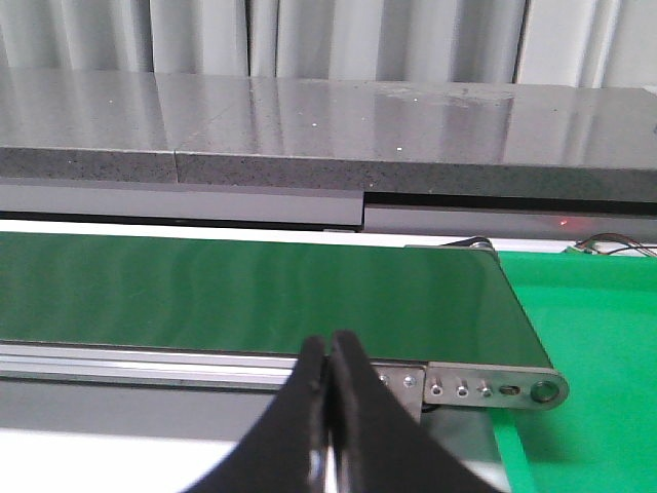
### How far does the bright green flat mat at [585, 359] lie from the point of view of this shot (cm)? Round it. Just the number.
41

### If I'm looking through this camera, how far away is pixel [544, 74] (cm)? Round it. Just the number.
114

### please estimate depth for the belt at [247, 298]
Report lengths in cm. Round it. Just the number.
36

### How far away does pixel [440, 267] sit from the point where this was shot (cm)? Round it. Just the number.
40

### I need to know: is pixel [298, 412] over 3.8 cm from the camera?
yep

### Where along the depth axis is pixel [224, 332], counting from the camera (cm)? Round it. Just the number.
32

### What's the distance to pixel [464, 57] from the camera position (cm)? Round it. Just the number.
118

